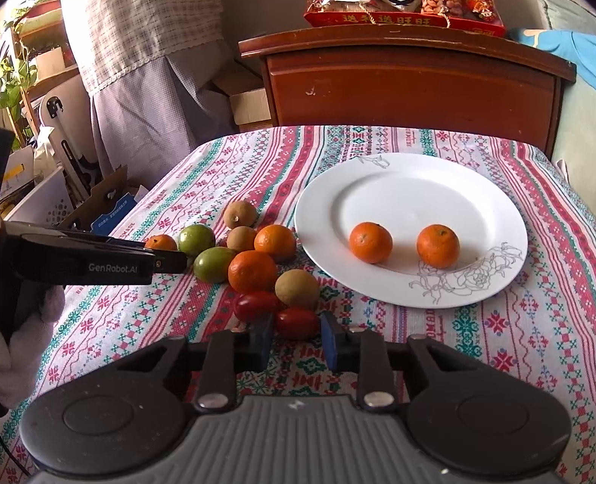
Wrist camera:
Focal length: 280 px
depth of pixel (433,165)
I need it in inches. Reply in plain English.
Pixel (433,165) is at a depth of 10.9 inches.
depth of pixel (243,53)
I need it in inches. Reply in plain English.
Pixel (243,53) is at a depth of 13.8 inches.
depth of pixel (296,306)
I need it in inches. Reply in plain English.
Pixel (296,306) is at a depth of 6.7 inches.
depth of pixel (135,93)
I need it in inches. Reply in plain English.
Pixel (135,93) is at a depth of 18.5 inches.
